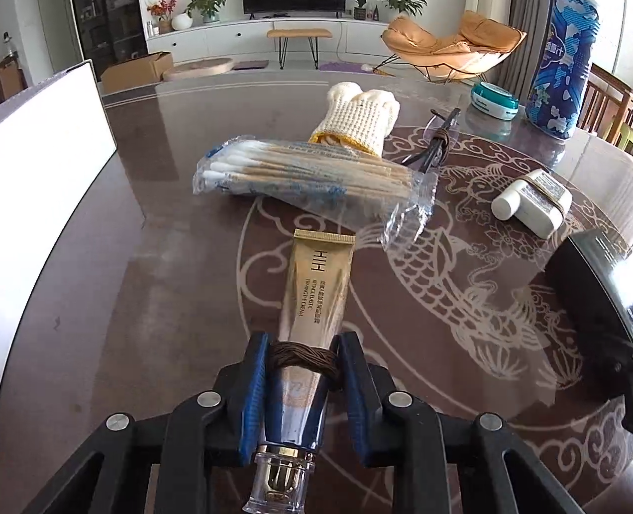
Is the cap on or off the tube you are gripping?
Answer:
The clear cap is on the tube.
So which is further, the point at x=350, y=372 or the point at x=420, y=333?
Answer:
The point at x=420, y=333
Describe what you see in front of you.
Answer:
Your gripper is holding a gold tube with a dark band around it over a dark, glossy table with a pale decorative pattern. On the table are a plastic bag of cotton swabs, a white knitted glove with a yellow cuff, a small white bottle and a few other items. Behind the table is a living area with a tan lounge chair and a long white cabinet.
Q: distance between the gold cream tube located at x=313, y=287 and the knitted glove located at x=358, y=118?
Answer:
Approximately 133 millimetres
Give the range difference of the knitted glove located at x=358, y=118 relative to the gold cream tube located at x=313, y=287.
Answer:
Approximately 72 millimetres
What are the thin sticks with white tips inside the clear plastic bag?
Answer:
Cotton swabs
